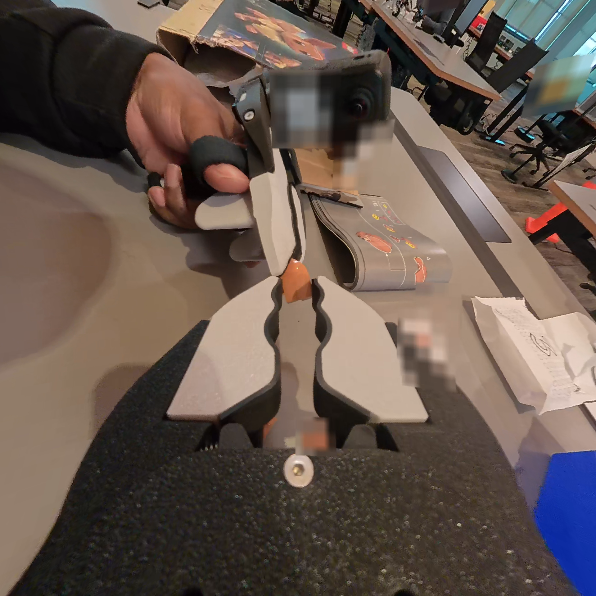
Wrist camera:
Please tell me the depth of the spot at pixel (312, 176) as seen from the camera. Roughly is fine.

34 cm.

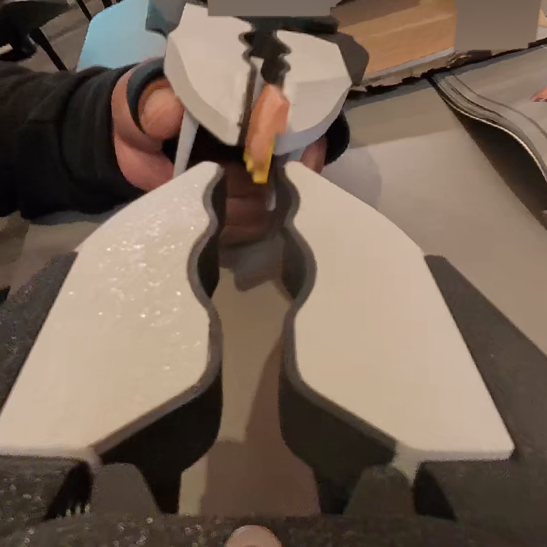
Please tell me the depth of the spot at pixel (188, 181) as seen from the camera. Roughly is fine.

11 cm.

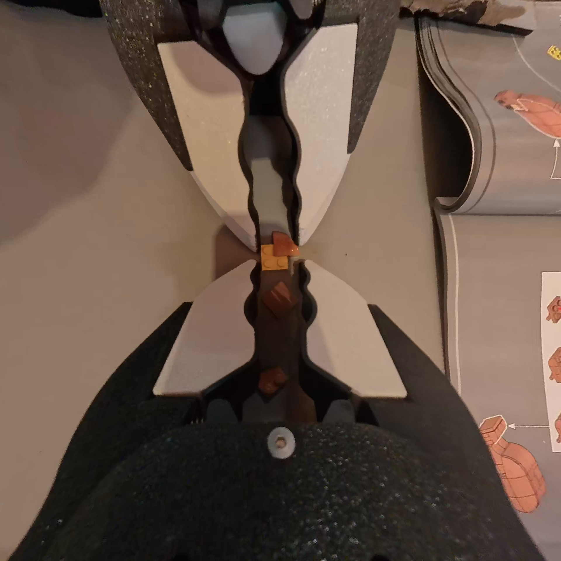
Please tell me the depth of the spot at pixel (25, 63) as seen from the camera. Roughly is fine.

16 cm.

